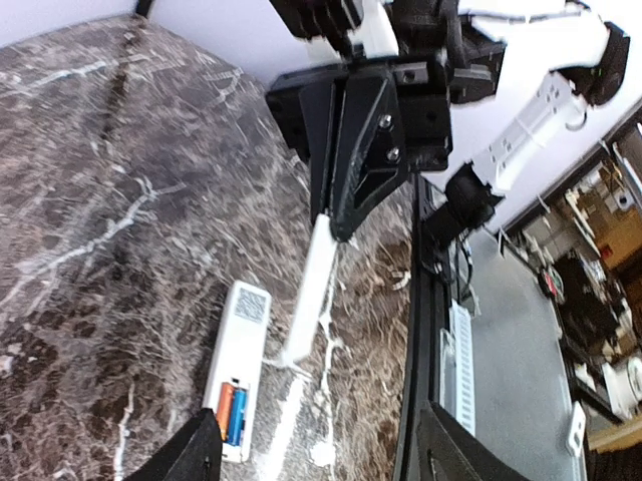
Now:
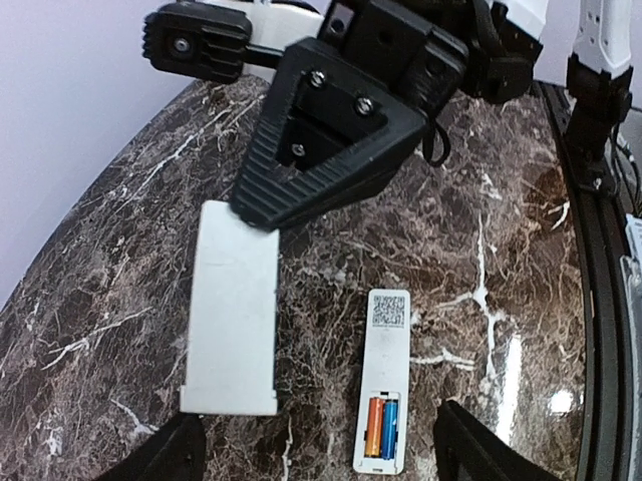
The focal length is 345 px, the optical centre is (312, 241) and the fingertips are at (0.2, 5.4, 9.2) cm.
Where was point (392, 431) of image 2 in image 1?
[239, 419]
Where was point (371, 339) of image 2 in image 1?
[231, 326]
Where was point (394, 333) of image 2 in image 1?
[252, 327]
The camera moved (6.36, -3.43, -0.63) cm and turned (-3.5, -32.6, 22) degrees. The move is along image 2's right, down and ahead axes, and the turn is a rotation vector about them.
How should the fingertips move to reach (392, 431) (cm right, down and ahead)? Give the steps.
Match in image 1: (239, 419)
Lens distortion: too large to triangulate
Depth ≈ 21.4 cm
Right of the camera ≈ 5.7 cm
Down from the camera ≈ 13.4 cm
From the fingertips = (right, down, depth) - fingertips = (5.7, 13.4, 21.4) - (0.2, 5.4, 9.2) = (5.5, 8.0, 12.2) cm
Between the fingers? no
